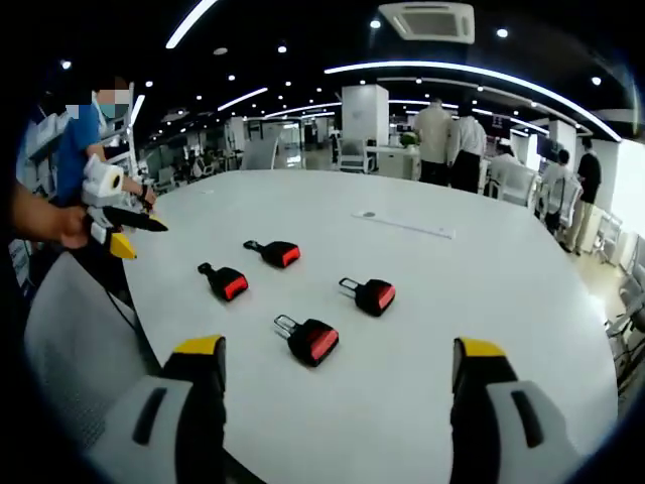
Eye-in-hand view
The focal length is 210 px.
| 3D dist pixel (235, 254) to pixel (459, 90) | 6057 mm |
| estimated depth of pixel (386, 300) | 284 mm |
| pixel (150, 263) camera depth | 412 mm |
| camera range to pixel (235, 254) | 442 mm |
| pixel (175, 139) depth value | 4511 mm |
